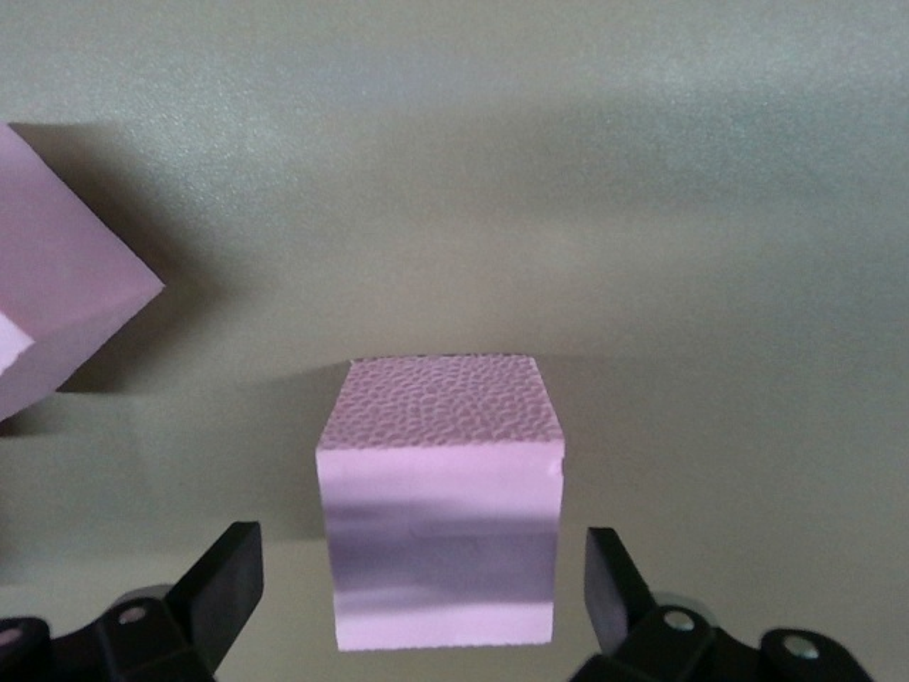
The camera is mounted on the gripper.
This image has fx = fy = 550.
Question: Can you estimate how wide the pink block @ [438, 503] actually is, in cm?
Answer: 6 centimeters

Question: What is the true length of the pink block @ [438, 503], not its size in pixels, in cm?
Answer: 8 centimeters

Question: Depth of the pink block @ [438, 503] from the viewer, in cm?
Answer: 14 centimeters

